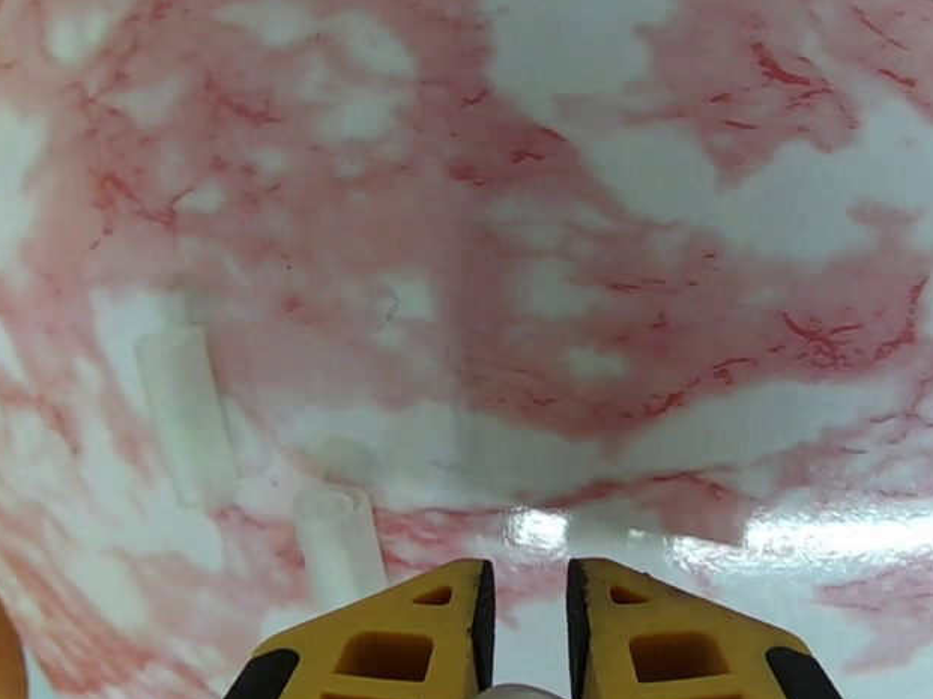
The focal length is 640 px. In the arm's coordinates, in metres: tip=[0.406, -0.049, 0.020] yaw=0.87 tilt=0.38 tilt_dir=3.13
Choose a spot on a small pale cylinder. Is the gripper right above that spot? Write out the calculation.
Small pale cylinder: at (172, 355)
Spot straight below the gripper: (565, 534)
Gap right in the picture ≈ -0.079 m
Gap up in the picture ≈ 0.027 m
Picture right, in the arm's axes = (cos(yaw), sin(yaw)) = (cos(0.87), sin(0.87)) = (0.645, 0.764)
Picture up, in the arm's axes = (-sin(yaw), cos(yaw)) = (-0.764, 0.645)
Move = gap right × picture right + gap up × picture up = -0.079 × (0.645, 0.764) + 0.027 × (-0.764, 0.645) = (-0.072, -0.043) m
Target = tip + move = (0.406, -0.049) + (-0.072, -0.043) = (0.334, -0.092) m
Distance to move = √((-0.072)² + (-0.043)²) = 0.084 m
Lined up (within 0.02 m)? 0.084 ≥ 0.02, so no
